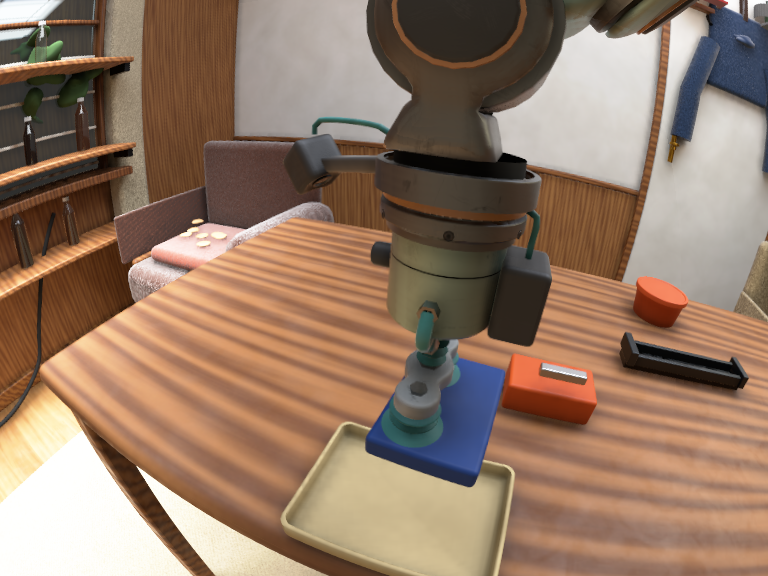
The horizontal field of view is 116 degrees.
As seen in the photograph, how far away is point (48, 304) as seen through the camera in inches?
51.31

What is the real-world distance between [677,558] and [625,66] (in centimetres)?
205.7

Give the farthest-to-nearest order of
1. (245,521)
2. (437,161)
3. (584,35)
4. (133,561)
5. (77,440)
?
(584,35), (77,440), (133,561), (245,521), (437,161)

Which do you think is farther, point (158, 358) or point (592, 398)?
point (158, 358)

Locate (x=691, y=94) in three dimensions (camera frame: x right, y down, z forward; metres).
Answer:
(1.477, -0.929, 1.222)

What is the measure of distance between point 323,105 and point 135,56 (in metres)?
1.13

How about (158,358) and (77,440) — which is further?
(77,440)

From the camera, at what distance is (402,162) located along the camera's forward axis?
139 mm

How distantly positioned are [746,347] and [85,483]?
6.148ft

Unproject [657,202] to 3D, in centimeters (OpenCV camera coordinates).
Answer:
(143.1, -44.7, 158.7)

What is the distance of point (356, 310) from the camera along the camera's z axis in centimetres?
53.8

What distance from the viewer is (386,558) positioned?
22.4 centimetres

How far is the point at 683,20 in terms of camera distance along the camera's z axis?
1.12 m

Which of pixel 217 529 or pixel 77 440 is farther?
pixel 77 440

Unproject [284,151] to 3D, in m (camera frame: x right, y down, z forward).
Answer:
(-0.433, -0.594, 1.538)

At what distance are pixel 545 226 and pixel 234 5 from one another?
95.29 inches

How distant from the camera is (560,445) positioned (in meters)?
0.33

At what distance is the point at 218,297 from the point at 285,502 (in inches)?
14.33

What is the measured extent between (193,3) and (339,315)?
89.57 inches

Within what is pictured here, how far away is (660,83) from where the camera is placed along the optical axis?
4.379 feet

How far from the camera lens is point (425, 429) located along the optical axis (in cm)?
17.6

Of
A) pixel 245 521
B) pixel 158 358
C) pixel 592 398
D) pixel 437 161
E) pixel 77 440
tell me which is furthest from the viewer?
pixel 77 440

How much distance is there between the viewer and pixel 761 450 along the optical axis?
0.28 metres
